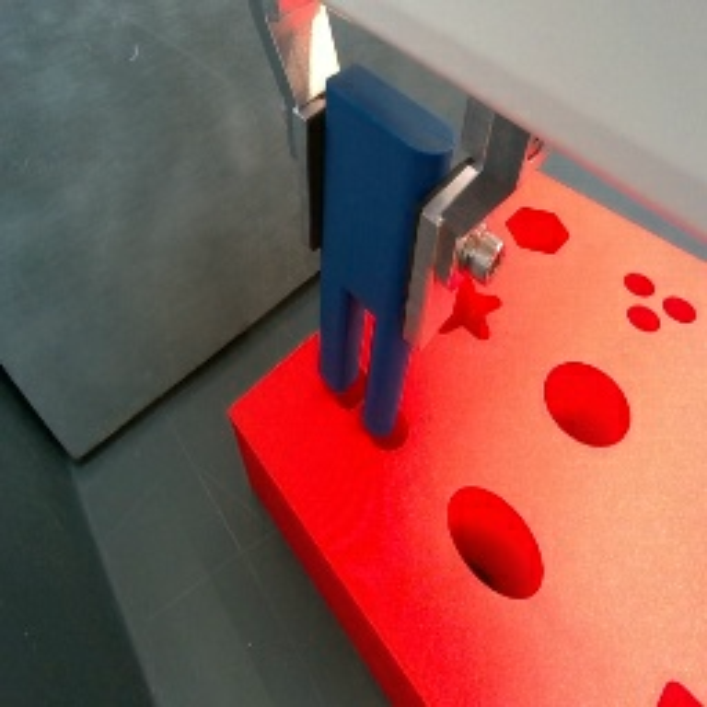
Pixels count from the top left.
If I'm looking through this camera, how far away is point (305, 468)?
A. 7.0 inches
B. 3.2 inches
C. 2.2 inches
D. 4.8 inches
A
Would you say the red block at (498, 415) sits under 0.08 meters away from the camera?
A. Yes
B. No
B
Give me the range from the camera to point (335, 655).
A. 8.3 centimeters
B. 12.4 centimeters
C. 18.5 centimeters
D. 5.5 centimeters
C
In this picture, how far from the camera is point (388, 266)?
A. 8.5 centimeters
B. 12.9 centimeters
B
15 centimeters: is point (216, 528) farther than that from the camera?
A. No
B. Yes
B
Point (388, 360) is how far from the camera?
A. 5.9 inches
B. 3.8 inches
A
